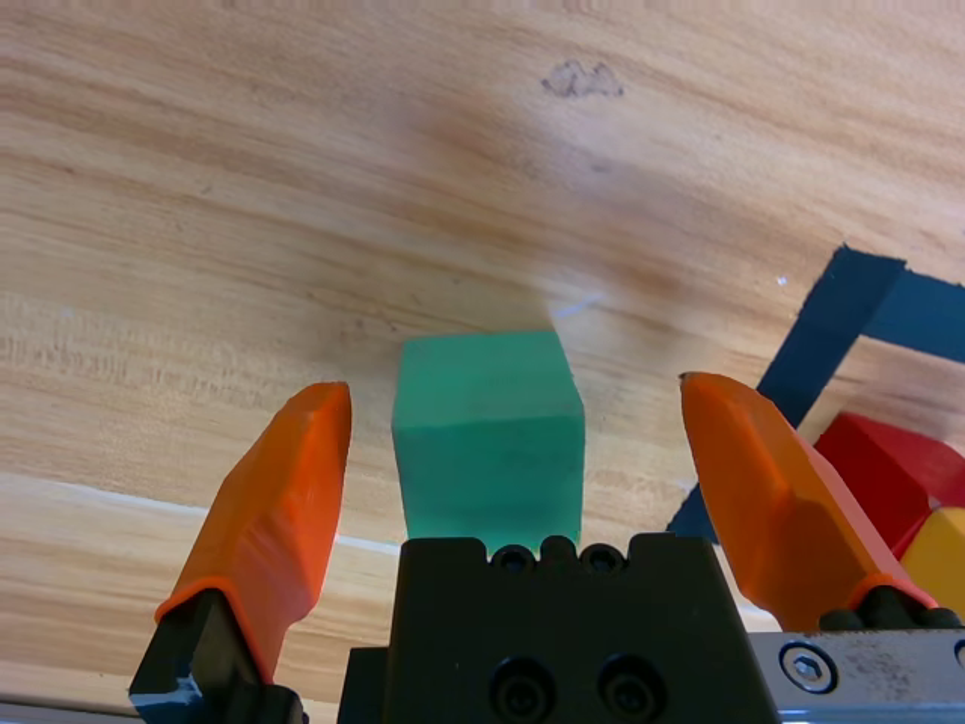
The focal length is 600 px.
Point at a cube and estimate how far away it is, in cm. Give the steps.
Pixel: (489, 438)
Edge pixels: (395, 448), (584, 438)
Span in the image = √((584 - 395)² + (448 - 438)²) = 189 px
True span ≈ 3.9 cm
Distance from the camera = focal length × true span / span in the image = 600 × 3.9 / 189 = 12.4 cm
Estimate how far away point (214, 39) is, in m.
0.12
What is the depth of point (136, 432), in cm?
16.7
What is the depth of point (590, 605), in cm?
6.9
